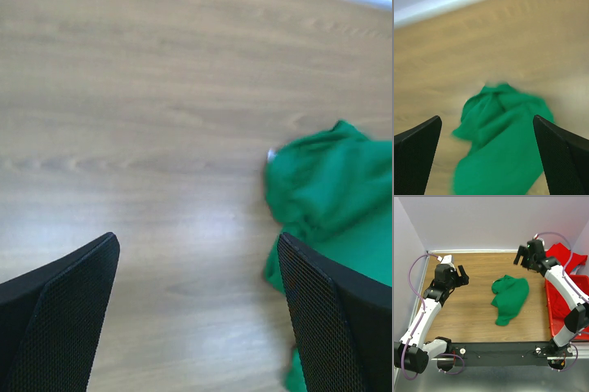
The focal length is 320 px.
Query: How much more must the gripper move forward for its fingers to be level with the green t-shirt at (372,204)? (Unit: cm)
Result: about 15.5 cm
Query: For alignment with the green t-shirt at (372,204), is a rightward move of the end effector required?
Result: yes
